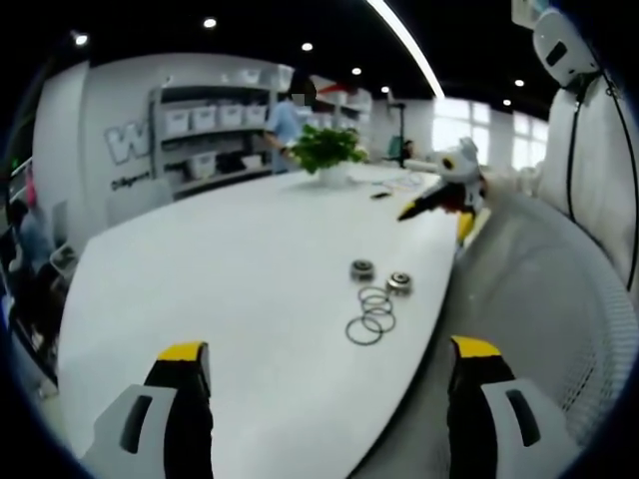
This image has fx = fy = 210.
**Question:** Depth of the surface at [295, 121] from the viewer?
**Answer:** Approximately 63.7 inches

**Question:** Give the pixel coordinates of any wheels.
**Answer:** [400, 282]

